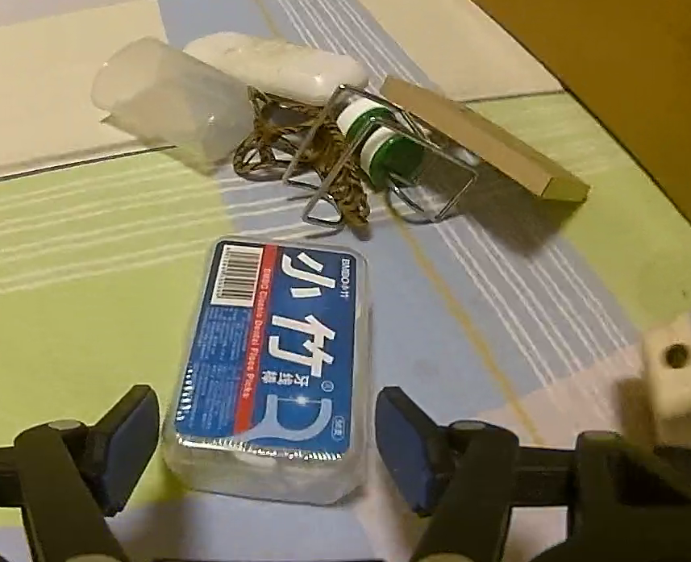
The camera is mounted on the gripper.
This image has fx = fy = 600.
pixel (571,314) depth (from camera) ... 9.6 inches
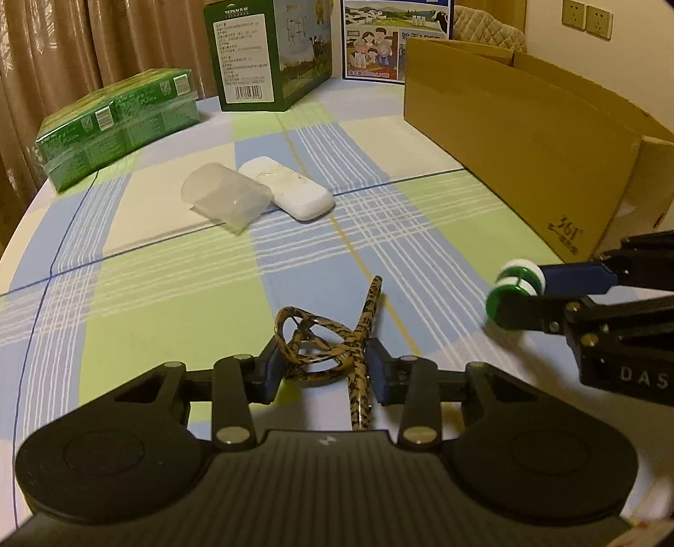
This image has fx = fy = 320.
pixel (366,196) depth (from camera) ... 11.4 inches
